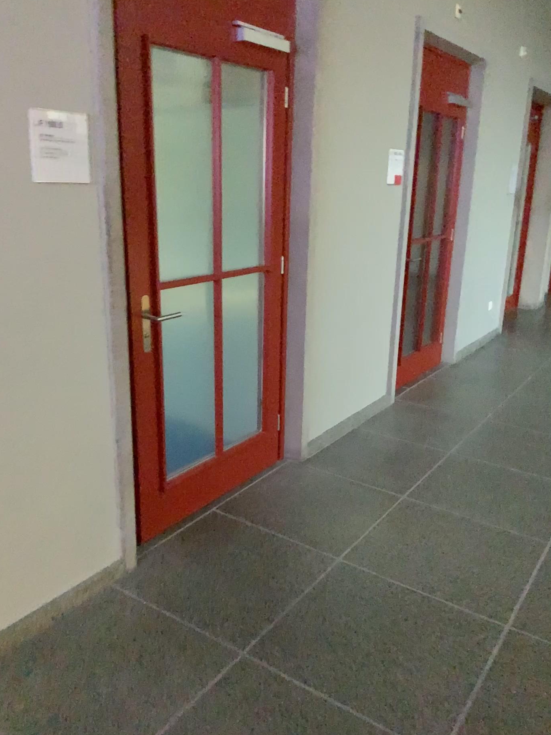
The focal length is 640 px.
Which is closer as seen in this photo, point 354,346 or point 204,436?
point 204,436

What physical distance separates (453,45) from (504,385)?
8.16ft

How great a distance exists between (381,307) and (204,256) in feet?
4.97

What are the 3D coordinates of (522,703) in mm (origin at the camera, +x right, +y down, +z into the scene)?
(753, 1025, 1948)

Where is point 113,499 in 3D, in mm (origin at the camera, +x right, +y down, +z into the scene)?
(-625, 511, 2460)

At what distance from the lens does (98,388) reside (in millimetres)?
2290

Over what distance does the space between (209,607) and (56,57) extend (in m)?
1.91

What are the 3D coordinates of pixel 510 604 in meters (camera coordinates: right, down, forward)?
(0.87, 0.88, 2.37)

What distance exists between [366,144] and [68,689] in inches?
120

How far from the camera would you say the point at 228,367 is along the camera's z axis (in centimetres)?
355

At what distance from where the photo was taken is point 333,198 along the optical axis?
343cm

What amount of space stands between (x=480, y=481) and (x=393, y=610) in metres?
1.24

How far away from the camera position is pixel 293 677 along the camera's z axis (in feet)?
6.61

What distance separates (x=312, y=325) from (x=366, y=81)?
1383mm

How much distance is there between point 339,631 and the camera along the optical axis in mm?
2226

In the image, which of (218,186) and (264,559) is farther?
(218,186)

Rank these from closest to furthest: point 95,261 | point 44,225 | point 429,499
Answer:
point 44,225 < point 95,261 < point 429,499

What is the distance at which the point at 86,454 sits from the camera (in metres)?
2.29

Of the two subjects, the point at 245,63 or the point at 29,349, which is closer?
the point at 29,349

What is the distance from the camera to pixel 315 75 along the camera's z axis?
10.2 feet

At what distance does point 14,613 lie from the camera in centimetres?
212

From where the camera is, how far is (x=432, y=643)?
218 centimetres

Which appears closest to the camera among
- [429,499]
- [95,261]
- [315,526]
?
[95,261]
